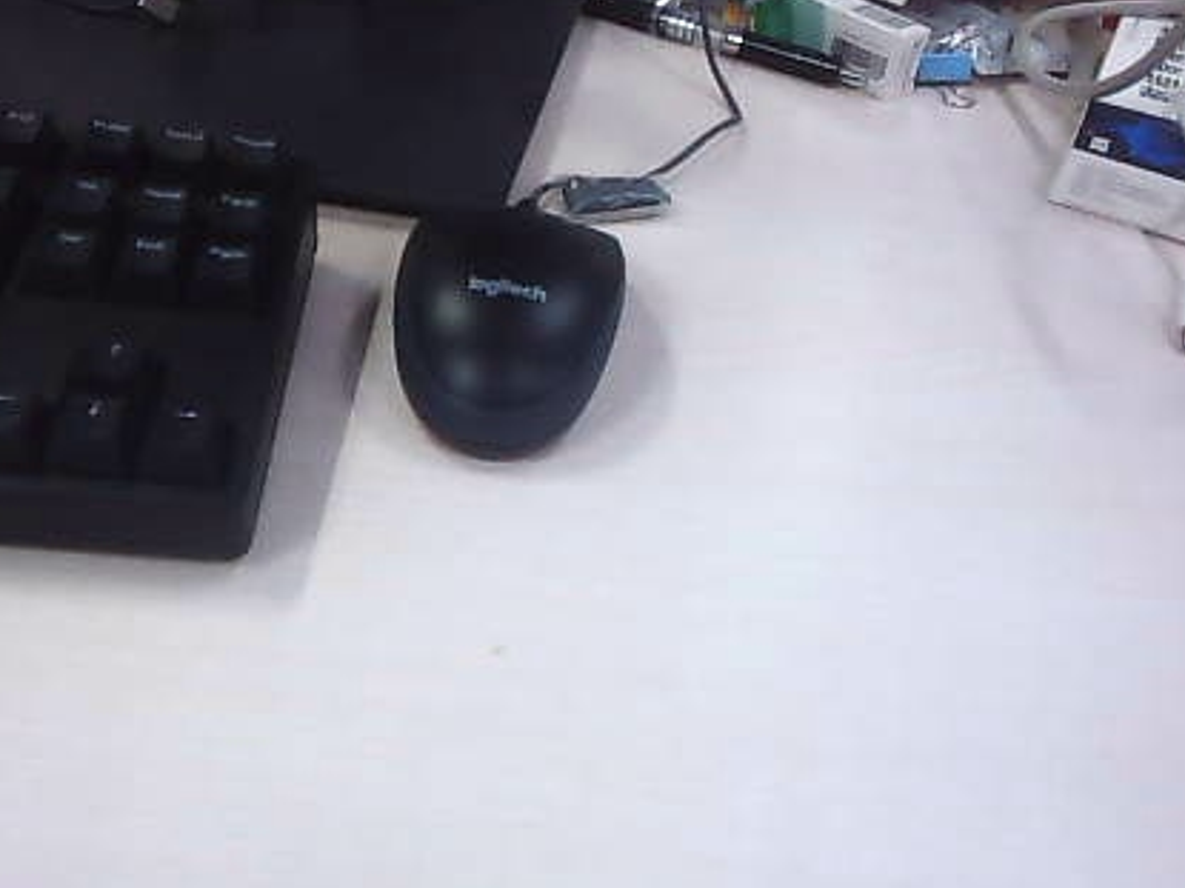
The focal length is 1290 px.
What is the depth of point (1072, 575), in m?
0.317
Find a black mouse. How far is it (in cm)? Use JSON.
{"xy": [509, 324], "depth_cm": 32.4}
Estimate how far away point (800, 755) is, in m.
0.265
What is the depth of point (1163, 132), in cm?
48.3
